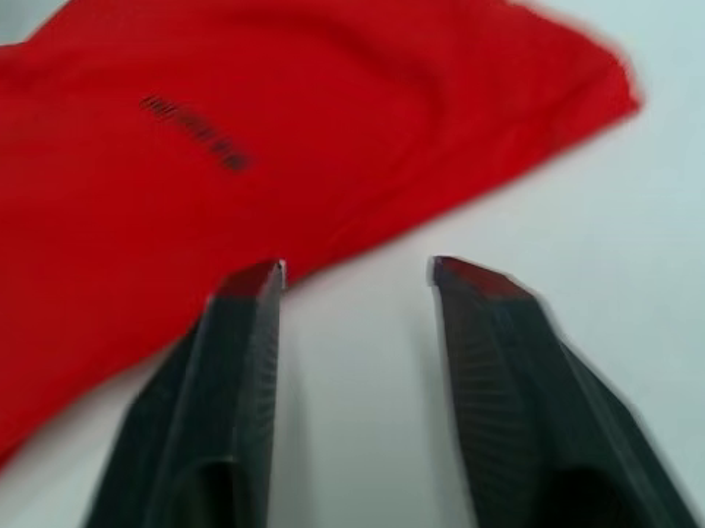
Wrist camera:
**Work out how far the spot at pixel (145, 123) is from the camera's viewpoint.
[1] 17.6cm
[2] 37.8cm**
[1]

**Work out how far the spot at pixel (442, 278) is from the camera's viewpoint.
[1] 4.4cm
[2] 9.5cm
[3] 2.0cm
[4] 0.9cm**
[2]

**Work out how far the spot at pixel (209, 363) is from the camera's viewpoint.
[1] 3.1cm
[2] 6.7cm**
[2]

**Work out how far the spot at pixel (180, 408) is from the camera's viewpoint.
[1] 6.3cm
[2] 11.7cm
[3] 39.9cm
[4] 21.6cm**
[1]

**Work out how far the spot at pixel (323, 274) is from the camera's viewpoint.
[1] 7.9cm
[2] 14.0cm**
[2]

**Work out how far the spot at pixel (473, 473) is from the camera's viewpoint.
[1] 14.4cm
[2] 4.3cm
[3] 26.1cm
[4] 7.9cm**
[4]

